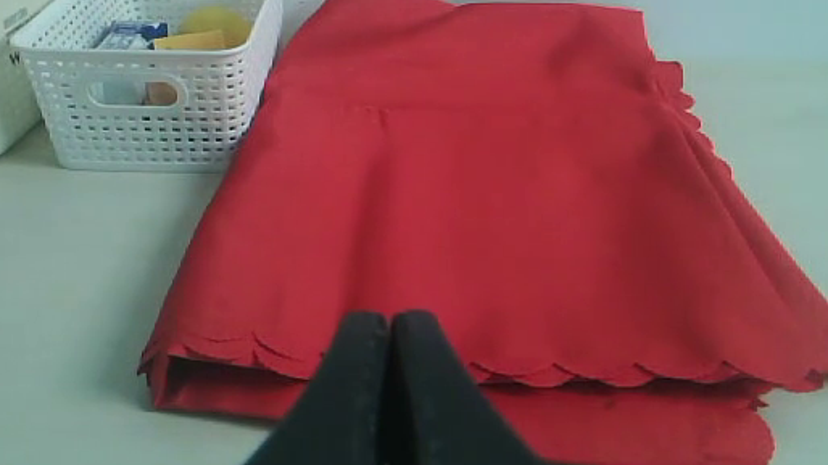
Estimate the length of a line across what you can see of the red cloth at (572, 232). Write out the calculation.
Real span ≈ 30.6 cm
Opposite edges: (222, 184), (797, 264)
Span in pixels = √((797 − 222)² + (264 − 184)²) = 581 px
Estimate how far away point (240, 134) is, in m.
0.513
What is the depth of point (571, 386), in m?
0.356
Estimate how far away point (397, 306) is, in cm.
38.9
